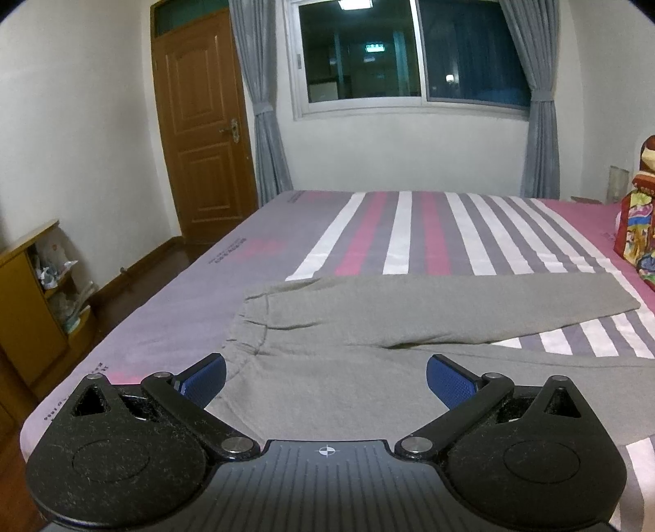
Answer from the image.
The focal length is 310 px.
<question>Tell me how far it is between the bed at <401, 229> and the surface at <305, 158>.</question>
<answer>1.36 metres</answer>
<question>How much extra depth does the door at <201, 123> have over the bed at <401, 229>?</question>
<answer>1.04 metres</answer>
<question>How far away from the viewer does the surface at <220, 87> sit?</question>
<answer>1.77 metres</answer>
